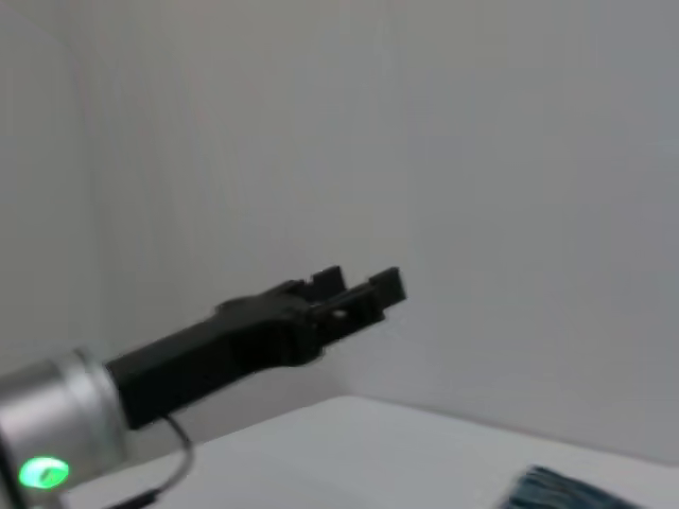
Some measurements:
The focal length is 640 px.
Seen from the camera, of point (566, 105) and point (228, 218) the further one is point (228, 218).
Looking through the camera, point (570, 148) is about 545 millimetres away.
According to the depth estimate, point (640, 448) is 518 millimetres from the camera.
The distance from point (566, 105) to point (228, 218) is 598 millimetres.
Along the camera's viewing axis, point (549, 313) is 581 millimetres out.
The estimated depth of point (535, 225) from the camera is 581 millimetres.
